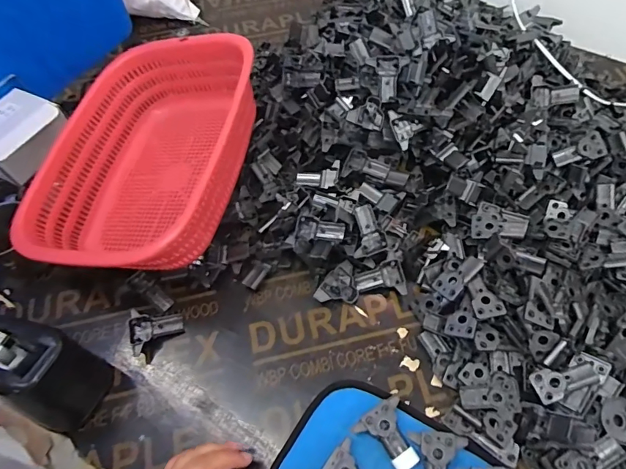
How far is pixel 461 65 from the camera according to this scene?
23.05 inches

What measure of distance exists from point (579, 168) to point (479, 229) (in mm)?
161

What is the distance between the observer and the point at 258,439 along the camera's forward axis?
1.509ft

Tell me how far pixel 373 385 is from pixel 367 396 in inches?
0.55

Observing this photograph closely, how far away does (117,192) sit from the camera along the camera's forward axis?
0.635 metres

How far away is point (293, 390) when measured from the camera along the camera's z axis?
484mm

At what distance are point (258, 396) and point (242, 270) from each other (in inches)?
5.93

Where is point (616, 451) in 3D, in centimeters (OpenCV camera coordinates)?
(28.4, 20.3, 39.8)

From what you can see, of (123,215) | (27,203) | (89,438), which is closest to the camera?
(89,438)

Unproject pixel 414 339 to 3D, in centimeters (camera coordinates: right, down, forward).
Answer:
(11.8, 12.1, 50.4)

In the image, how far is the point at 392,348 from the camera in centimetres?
50.1

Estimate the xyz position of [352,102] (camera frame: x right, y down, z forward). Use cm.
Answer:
(5.7, -18.6, 62.3)

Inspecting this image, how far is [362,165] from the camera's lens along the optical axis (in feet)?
1.989

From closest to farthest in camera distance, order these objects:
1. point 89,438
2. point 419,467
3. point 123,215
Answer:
point 419,467
point 89,438
point 123,215

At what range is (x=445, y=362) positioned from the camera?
487mm

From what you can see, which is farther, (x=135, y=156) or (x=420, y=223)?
(x=135, y=156)

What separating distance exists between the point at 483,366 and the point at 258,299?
10.65 inches

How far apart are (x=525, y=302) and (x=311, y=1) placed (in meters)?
0.687

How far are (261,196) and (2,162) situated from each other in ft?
1.221

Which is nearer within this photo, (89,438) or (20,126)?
(89,438)

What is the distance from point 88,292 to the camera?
56.5 cm

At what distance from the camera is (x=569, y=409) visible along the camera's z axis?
43.1cm

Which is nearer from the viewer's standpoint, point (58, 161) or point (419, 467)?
point (419, 467)
